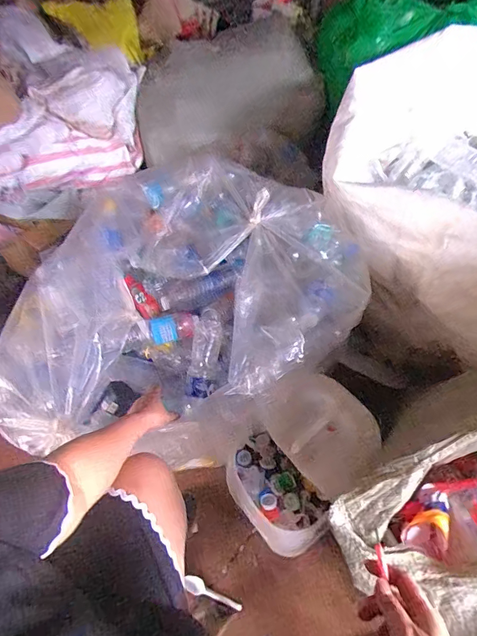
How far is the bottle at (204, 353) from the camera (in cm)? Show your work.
Edge pixels: (211, 307), (198, 399)
True size across the line of sight ~ 20.3 cm
Apparent size = sqrt((211 - 198)**2 + (399 - 307)**2) = 93 px
Focal length ~ 380 px
Depth = focal length * true size / apparent size = 380 * 20.3 / 93 = 82.9 cm
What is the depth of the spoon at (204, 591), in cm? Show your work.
Edge pixels: (184, 577), (238, 612)
True size across the line of sight ~ 14.7 cm
Apparent size = sqrt((238 - 184)**2 + (612 - 577)**2) = 64 px
Depth = focal length * true size / apparent size = 380 * 14.7 / 64 = 87.3 cm
